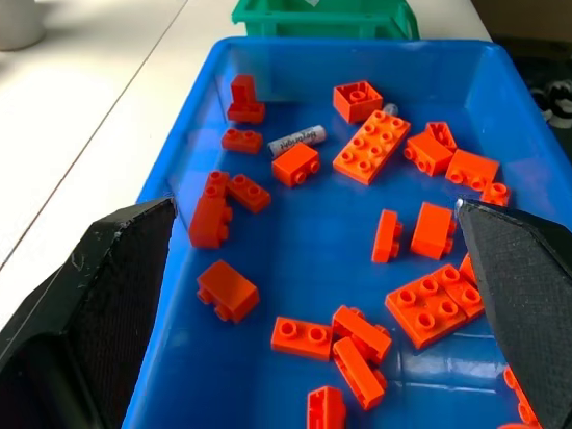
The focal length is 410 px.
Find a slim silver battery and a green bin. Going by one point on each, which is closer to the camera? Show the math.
Slim silver battery: pixel (315, 134), depth ≈ 31.0 cm
Green bin: pixel (361, 4), depth ≈ 42.6 cm
Compare the depths: 31.0 < 42.6
Answer: slim silver battery
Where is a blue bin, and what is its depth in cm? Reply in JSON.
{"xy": [438, 382], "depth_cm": 19.4}
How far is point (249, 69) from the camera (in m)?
0.35
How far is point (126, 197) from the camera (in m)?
0.29
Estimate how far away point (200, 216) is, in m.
0.26
